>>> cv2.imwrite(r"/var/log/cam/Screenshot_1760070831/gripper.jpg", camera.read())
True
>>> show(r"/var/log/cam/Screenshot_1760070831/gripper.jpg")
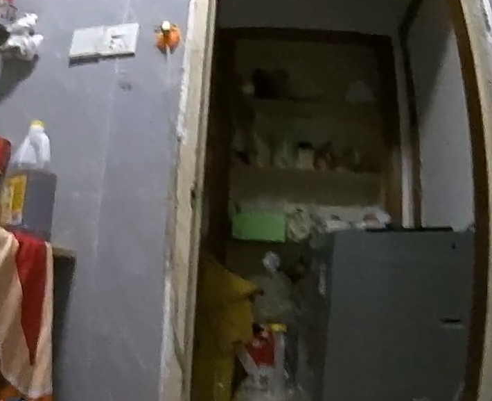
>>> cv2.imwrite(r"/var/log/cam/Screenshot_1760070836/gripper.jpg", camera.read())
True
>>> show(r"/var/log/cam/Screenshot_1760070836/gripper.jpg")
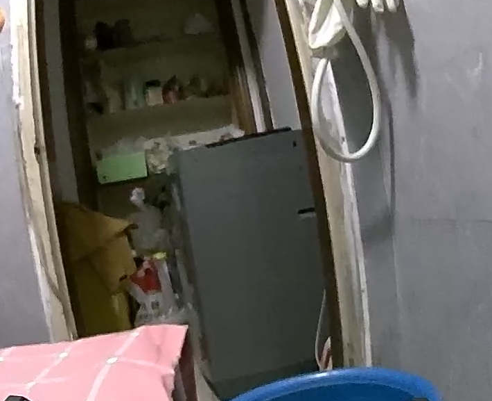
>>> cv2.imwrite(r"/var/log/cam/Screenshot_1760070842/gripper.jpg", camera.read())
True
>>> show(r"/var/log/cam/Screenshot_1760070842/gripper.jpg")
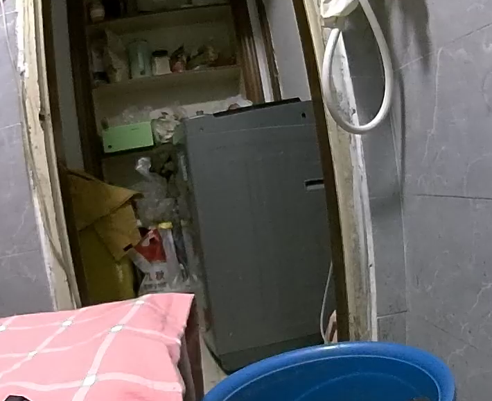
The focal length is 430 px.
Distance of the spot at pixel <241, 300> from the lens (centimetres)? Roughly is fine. 133 cm
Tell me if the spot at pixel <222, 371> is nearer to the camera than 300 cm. yep
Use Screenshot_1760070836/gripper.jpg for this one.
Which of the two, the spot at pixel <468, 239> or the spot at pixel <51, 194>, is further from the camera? the spot at pixel <51, 194>
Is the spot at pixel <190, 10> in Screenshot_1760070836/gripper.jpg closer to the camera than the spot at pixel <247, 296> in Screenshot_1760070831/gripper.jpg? nope
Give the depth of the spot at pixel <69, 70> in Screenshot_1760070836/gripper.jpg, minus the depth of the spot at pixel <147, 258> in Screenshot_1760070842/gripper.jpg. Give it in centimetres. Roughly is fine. 29 cm
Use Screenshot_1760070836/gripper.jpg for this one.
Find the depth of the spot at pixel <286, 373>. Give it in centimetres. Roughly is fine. 135 cm
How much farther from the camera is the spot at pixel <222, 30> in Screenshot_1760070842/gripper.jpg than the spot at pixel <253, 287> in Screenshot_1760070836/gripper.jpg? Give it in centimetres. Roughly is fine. 88 cm
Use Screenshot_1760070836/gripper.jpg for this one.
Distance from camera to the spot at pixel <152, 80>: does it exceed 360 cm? nope
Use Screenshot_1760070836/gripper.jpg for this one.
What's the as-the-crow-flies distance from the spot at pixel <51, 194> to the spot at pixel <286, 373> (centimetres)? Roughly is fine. 95 cm
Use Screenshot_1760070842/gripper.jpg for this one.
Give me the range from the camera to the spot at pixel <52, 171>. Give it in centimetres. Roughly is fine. 92 cm
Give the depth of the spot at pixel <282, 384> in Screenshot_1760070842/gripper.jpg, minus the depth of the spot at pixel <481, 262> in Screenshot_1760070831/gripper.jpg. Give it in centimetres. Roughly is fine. -39 cm
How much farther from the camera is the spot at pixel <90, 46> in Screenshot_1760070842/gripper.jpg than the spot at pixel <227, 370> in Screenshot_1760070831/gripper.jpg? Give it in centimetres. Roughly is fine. 42 cm
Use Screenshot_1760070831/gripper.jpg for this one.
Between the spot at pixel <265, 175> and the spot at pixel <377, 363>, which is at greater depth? the spot at pixel <265, 175>
